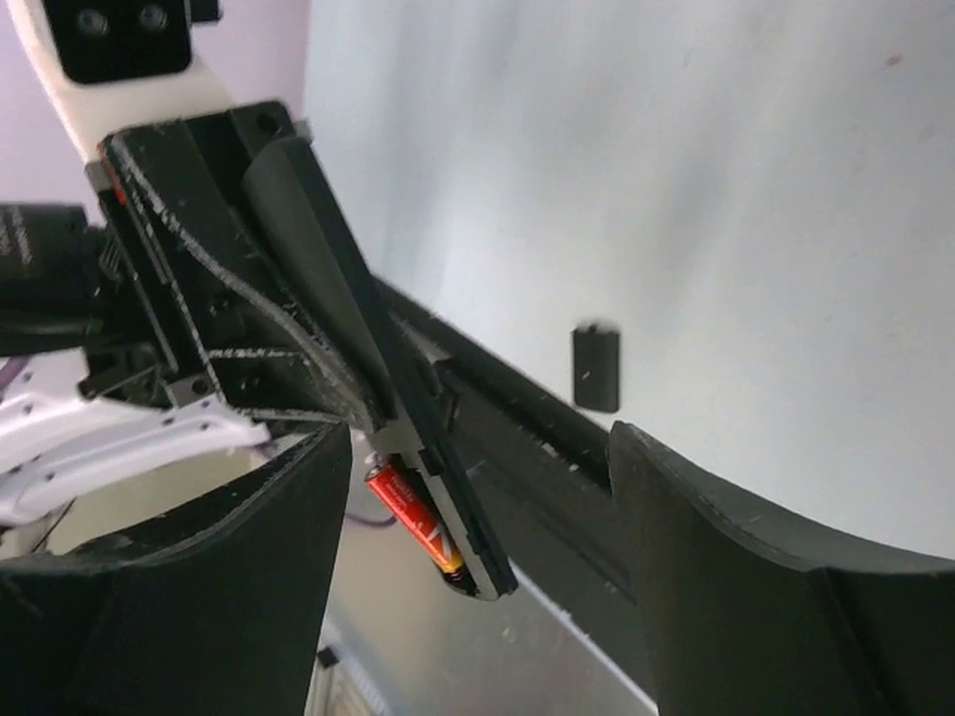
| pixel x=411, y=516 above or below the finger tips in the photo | Below |
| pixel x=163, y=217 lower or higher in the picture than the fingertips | Higher |
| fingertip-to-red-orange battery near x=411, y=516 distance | 0.053 m |
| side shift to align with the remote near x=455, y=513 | Left: 0.007 m |
